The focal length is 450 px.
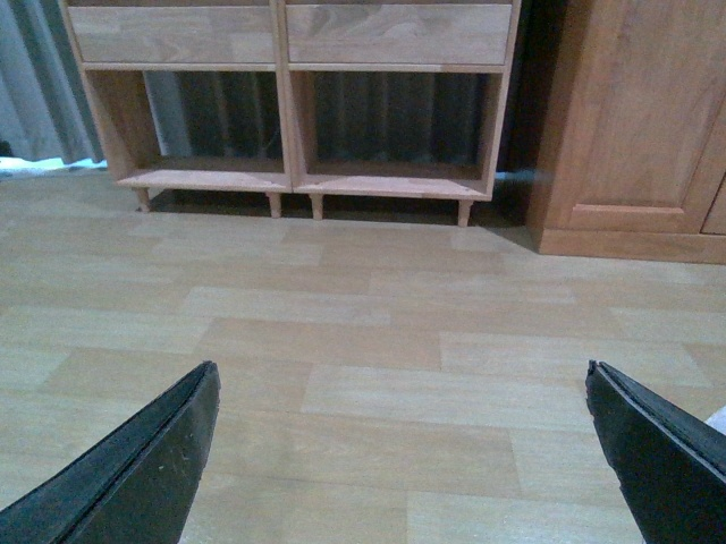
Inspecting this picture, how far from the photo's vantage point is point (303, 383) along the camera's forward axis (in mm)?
811

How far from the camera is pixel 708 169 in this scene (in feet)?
3.412

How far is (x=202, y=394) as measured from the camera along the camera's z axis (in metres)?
0.090

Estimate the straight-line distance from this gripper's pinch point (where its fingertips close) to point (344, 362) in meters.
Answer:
0.773

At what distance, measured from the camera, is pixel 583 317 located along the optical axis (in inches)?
38.20

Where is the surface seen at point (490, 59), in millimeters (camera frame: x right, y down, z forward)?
(303, -519, 1067)

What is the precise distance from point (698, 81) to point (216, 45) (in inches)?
43.66

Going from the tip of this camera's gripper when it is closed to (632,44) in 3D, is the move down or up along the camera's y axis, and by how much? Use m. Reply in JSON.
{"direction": "up", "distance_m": 0.516}

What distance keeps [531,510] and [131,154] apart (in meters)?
1.465

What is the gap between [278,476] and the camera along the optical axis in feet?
2.156

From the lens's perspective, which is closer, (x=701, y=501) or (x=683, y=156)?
(x=701, y=501)

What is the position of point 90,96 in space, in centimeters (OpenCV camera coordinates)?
(-76.8, -50.8, 125.8)

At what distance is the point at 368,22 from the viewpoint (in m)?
1.046

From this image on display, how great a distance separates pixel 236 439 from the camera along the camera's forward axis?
712 millimetres

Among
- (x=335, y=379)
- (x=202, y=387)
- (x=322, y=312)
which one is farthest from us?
(x=322, y=312)

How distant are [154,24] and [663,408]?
4.396 feet

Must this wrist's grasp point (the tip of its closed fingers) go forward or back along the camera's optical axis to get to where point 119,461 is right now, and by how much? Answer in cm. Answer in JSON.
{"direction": "back", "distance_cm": 3.1}

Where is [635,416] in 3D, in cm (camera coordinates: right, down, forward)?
(5.1, 2.6, 8.4)

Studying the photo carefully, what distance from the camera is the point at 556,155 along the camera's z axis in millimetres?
1098

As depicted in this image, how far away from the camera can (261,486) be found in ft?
2.111

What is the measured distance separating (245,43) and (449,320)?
83.6 centimetres

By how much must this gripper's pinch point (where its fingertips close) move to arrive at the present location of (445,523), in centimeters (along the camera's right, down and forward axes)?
(10.2, 30.6, 49.9)

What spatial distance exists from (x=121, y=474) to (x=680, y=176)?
1296 millimetres

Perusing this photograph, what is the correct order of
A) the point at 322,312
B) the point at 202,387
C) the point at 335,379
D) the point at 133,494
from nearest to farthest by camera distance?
1. the point at 133,494
2. the point at 202,387
3. the point at 335,379
4. the point at 322,312

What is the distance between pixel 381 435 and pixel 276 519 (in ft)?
0.655

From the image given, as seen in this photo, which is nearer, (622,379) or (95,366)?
(622,379)

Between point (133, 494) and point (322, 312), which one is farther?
point (322, 312)
